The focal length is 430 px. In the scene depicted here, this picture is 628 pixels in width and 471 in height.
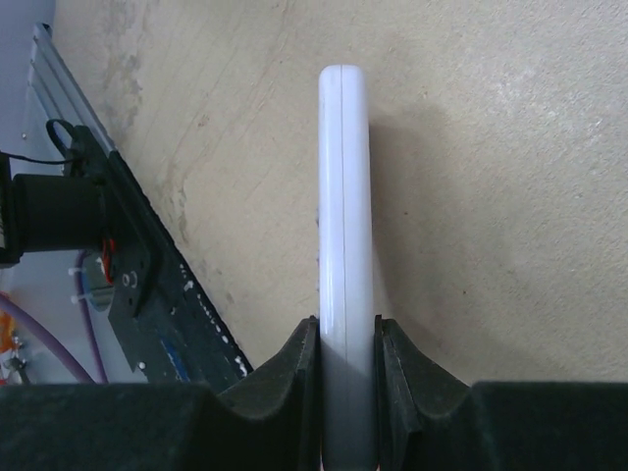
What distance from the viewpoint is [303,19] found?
0.699 ft

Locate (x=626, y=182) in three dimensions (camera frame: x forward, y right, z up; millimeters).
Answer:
(116, 92, 16)

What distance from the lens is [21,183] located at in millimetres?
339

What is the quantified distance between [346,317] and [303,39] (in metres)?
0.153

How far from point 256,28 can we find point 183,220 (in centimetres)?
13.9

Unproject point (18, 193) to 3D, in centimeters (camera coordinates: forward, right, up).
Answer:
(33.5, -21.7, 3.1)

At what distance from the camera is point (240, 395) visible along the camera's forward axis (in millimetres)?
77

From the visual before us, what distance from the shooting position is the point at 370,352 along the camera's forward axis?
0.119m

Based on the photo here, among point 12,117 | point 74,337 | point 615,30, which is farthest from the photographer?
point 12,117

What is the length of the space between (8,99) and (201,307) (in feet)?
1.541

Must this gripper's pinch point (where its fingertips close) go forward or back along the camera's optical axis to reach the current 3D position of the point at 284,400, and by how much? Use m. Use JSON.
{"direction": "back", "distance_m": 0.077}

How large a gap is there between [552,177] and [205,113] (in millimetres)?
220

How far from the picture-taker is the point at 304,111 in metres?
0.216

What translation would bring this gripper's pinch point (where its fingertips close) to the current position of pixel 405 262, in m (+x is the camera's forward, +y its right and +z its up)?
(0.028, 0.025, 0.017)

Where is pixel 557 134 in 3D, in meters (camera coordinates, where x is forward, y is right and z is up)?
(0.130, 0.079, 0.032)

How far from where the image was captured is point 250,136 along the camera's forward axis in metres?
0.249

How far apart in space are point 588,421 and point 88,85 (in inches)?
19.64

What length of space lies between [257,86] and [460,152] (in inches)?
5.24

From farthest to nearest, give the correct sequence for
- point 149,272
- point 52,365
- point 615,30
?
point 52,365
point 149,272
point 615,30

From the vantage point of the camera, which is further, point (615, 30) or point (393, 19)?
point (393, 19)

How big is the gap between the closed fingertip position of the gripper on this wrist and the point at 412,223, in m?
0.049

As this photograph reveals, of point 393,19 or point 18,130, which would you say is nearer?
point 393,19

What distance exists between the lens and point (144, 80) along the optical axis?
1.139 ft

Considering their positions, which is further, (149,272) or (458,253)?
(149,272)

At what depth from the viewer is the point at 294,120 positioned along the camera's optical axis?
22.1 cm

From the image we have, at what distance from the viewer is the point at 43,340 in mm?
298

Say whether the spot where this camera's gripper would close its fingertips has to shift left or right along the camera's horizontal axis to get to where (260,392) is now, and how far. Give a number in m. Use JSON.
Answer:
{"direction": "left", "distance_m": 0.023}
